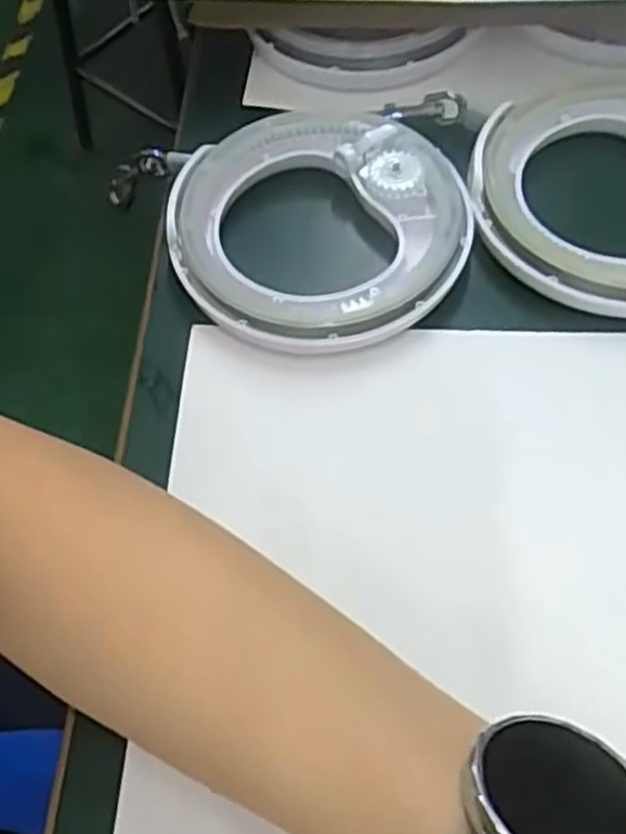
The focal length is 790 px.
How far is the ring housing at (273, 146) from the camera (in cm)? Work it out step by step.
Endpoints: (164, 229), (474, 229)
Real size ≈ 13.9 cm
Size in pixels = 474 − 164 = 310 px
Depth = focal length × real size ÷ size in pixels = 790 × 13.9 ÷ 310 = 35.4 cm
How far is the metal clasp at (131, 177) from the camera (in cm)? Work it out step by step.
Endpoints: (108, 198), (166, 152)
Real size ≈ 3.7 cm
Size in pixels = √((166 − 108)² + (198 − 152)²) = 74 px
Depth = focal length × real size ÷ size in pixels = 790 × 3.7 ÷ 74 = 39.5 cm
